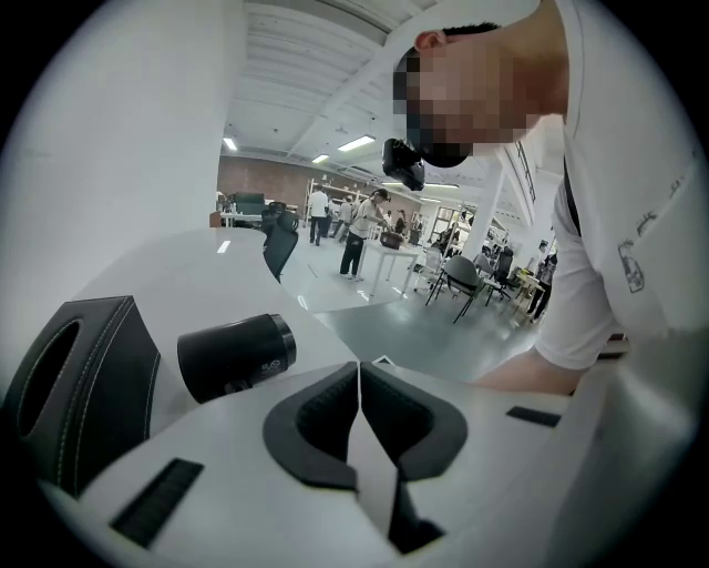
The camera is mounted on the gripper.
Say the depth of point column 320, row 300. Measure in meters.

About 2.23 m from the camera.

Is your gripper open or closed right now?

It looks closed, with the tips of its jaws together.

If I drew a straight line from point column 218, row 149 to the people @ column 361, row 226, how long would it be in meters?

Close to 2.13 m.

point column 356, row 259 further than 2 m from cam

Yes

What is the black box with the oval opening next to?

A black cylinder

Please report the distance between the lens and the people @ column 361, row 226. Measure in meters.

Roughly 2.59 m.

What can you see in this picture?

A black gripper is over a white table with a black cylinder and a black stitched box on it, while a person in a white T-shirt leans in from the right and others stand and sit in a large workshop behind.

